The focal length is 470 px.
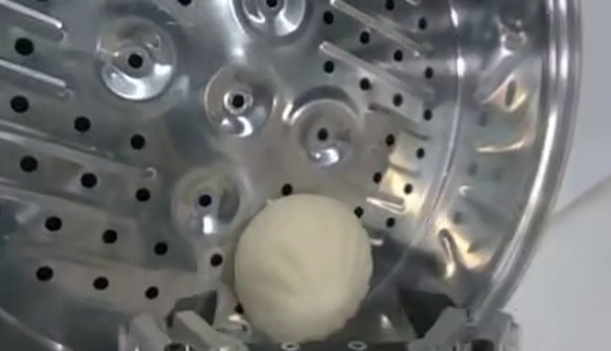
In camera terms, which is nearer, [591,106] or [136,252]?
[136,252]

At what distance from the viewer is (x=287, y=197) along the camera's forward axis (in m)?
0.242

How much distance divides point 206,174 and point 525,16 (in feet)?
0.595

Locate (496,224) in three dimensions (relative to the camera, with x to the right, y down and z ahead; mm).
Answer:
(102, 26, 252)

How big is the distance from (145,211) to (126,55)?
7.2 centimetres

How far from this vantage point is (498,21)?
0.258 meters

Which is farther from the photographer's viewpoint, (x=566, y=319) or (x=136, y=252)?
(x=566, y=319)

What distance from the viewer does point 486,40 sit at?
0.872 feet

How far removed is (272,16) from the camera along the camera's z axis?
0.766 feet

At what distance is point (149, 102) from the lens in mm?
214

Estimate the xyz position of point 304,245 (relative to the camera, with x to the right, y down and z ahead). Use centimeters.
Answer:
(-0.1, 3.5, 23.3)

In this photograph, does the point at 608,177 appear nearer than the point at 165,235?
No

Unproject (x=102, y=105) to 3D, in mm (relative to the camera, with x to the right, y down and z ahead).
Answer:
(-90, -31, 205)

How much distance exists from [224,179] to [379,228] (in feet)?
0.317

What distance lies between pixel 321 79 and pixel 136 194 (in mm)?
111

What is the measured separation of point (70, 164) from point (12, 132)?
26mm

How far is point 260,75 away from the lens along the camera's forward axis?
23.5cm

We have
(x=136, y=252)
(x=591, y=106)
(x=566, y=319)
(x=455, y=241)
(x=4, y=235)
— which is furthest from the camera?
(x=591, y=106)

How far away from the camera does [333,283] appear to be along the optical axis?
233 millimetres

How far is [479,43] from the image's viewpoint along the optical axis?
0.882ft

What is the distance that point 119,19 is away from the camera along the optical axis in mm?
203

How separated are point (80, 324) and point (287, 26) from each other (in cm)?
17.7

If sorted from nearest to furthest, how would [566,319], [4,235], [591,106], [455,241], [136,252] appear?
[4,235]
[136,252]
[455,241]
[566,319]
[591,106]
